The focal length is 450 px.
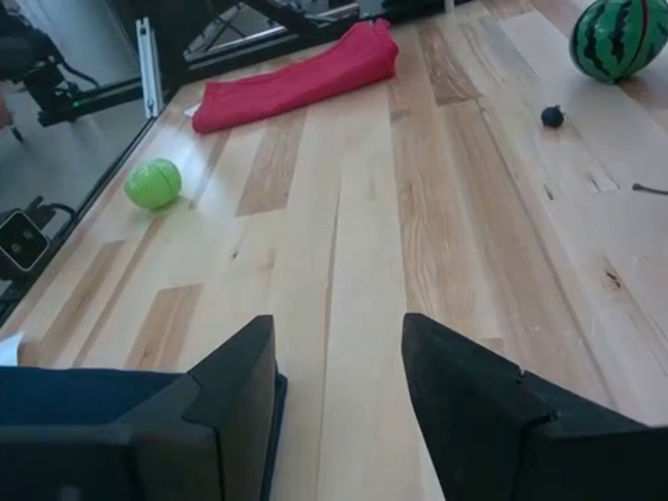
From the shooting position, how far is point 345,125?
1.453 feet

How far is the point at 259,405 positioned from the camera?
0.263 feet

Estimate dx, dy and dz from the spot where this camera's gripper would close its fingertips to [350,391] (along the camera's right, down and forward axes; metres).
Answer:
(0.006, 0.050, 0.113)

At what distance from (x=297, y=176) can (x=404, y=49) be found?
0.873 ft

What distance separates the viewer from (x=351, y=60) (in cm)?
49.9

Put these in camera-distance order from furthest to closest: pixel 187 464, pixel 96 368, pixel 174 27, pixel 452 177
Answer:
pixel 174 27 > pixel 452 177 > pixel 96 368 > pixel 187 464

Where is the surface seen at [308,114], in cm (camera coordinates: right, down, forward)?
(-2.9, -14.6, 48.7)

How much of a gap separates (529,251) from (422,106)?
0.216m

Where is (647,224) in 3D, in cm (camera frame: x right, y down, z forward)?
(16.8, -1.4, 25.6)

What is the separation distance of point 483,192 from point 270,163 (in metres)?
0.200

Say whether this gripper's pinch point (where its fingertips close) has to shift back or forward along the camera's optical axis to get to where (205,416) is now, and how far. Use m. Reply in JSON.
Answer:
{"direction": "back", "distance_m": 0.051}

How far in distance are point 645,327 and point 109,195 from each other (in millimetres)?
470

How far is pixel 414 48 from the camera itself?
550 millimetres

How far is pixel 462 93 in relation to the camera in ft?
1.402

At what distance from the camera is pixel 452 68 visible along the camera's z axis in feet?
1.559

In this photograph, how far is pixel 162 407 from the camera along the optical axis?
0.200 feet

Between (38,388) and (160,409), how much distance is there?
0.254m

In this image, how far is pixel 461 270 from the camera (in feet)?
0.867

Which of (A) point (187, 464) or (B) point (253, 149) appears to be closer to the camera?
(A) point (187, 464)

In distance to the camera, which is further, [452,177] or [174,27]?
[174,27]

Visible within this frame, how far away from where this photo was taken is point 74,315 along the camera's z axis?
32.5cm

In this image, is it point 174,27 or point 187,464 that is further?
point 174,27

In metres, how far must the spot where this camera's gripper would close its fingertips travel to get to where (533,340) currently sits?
0.146

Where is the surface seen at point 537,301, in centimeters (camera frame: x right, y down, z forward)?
(10.2, 2.6, 23.6)

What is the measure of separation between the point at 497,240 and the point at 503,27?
358 mm

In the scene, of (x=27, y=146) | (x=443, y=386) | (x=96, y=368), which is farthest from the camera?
(x=27, y=146)

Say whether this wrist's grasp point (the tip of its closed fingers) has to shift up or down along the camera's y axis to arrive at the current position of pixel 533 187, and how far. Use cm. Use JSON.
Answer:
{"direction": "up", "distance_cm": 6.0}
